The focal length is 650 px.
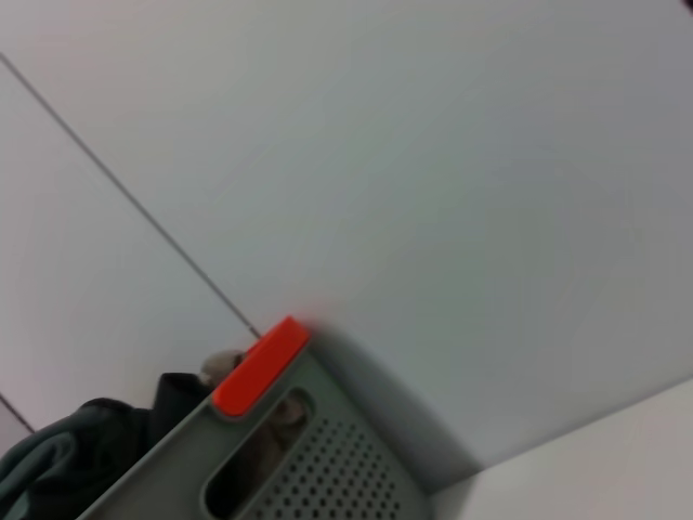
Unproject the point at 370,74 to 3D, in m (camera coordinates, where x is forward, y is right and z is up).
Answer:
(0.431, 0.011, 0.123)

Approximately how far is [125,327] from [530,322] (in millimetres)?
409

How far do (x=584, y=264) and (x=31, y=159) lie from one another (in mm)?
495

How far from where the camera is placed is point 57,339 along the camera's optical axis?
2.379 feet

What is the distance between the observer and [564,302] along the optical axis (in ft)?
1.441

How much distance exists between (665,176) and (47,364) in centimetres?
67.0

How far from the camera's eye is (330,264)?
513mm

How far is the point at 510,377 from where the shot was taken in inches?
19.01

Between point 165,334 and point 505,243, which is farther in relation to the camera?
point 165,334

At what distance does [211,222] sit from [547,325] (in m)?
0.281

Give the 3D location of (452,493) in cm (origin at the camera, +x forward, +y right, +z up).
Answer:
(53.9, 8.1, -18.9)

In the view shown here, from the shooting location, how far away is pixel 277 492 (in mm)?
422

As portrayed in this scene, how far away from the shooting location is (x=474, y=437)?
20.53 inches

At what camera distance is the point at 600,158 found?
391mm

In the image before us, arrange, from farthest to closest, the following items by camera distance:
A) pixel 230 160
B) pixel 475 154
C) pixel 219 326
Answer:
pixel 219 326, pixel 230 160, pixel 475 154

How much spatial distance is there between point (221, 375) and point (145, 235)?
0.174m

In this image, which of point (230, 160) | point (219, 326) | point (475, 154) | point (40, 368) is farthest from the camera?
point (40, 368)

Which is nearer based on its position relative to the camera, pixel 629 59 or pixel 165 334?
pixel 629 59

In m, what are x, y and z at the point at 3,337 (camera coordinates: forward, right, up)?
(0.772, -0.408, -0.088)

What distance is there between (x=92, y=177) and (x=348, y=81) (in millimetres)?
276

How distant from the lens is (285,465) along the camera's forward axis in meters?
0.437

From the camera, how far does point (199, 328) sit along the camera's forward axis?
61.4 centimetres
